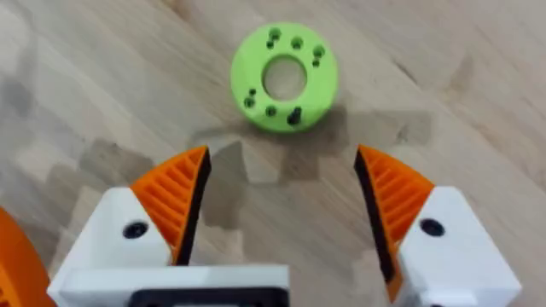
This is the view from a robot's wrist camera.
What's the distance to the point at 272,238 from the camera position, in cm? 28.3 cm, roughly.
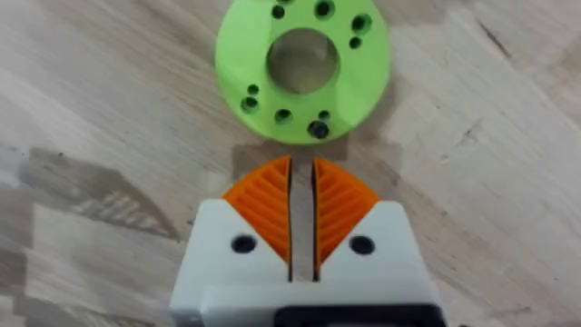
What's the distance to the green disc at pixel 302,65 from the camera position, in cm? 18.6 cm, roughly.
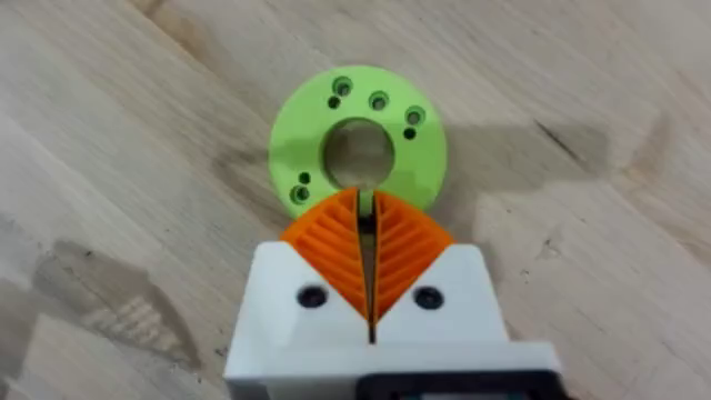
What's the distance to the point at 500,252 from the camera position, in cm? 22.1 cm, roughly.
